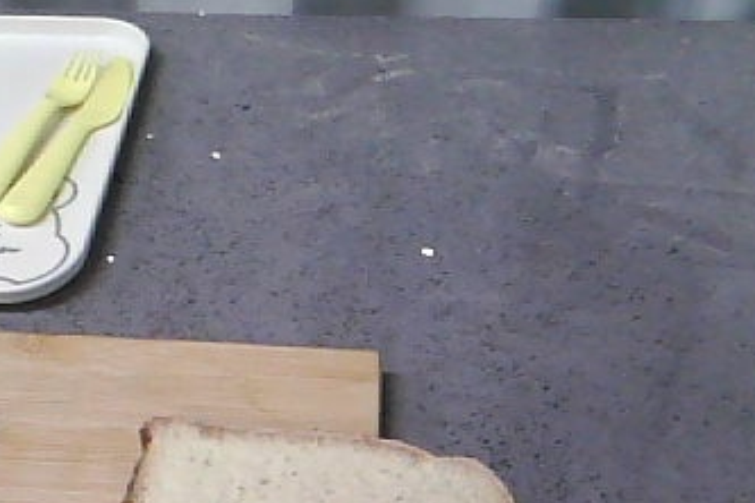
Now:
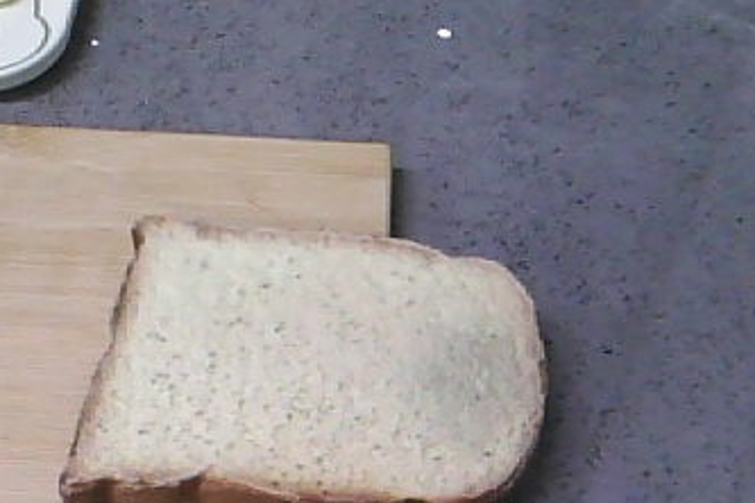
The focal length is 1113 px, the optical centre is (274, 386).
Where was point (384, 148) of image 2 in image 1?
[374, 354]
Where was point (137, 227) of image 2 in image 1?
[145, 427]
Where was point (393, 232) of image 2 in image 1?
[383, 432]
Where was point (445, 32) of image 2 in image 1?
[428, 251]
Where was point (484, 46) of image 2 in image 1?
[464, 263]
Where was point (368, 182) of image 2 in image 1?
[360, 385]
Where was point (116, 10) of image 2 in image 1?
[130, 230]
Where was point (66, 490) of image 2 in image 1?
out of view
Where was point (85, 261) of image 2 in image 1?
[95, 458]
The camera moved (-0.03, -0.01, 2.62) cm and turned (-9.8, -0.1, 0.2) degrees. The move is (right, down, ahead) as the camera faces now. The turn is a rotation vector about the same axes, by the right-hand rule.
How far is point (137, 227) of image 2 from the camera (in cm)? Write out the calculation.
Match in image 1: (145, 427)
Lens distortion: small
Without the rotation = (145, 427) rotated by (9.8, 0.1, -0.2) degrees = (146, 236)
Disparity in x = 146 - 137 = 9 px, too small to triangulate
Estimated depth ~ 37.7 cm
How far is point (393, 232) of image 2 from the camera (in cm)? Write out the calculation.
Match in image 1: (383, 432)
Lens distortion: small
Without the rotation = (383, 432) rotated by (9.8, 0.1, -0.2) degrees = (386, 240)
Disparity in y = 240 - 232 = 8 px, too small to triangulate
Estimated depth ~ 41.9 cm
